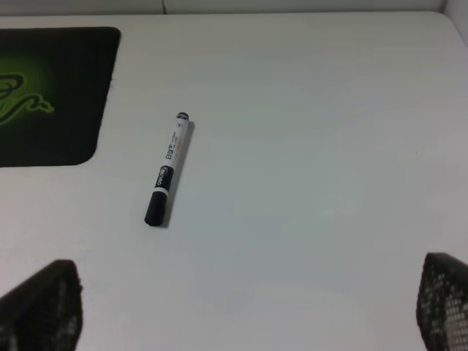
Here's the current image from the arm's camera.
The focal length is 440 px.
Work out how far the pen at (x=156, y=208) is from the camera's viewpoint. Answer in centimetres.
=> about 41.6 centimetres
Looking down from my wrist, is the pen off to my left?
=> yes
